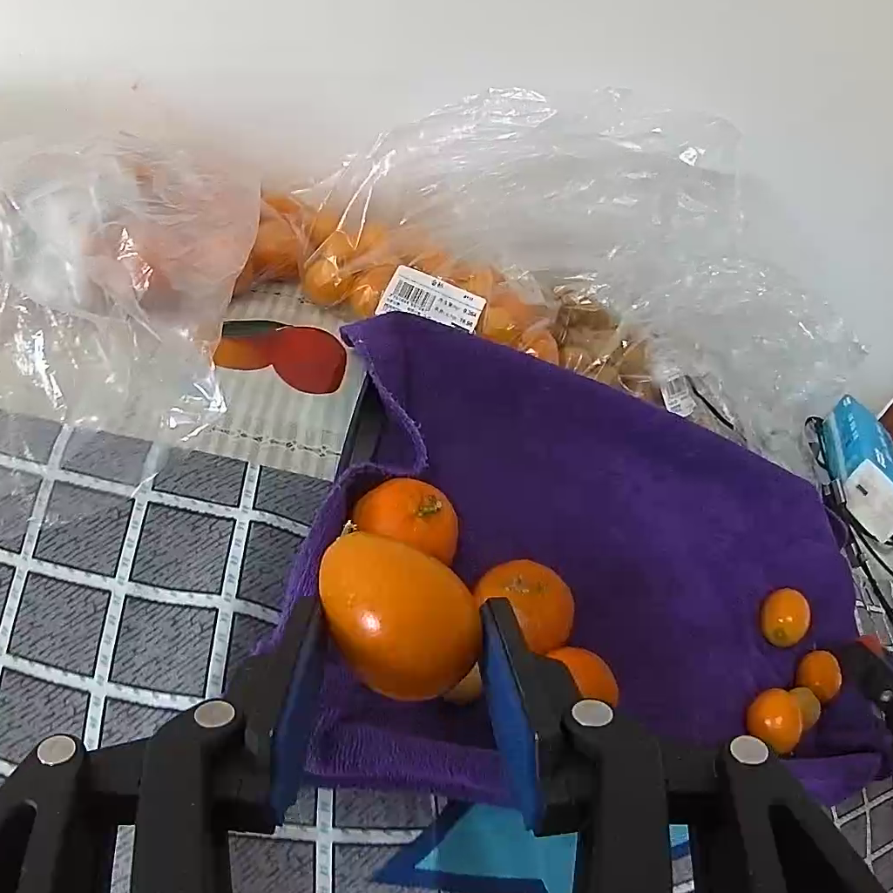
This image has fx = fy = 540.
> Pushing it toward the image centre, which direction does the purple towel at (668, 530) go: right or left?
left
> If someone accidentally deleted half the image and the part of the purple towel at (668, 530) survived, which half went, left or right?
left
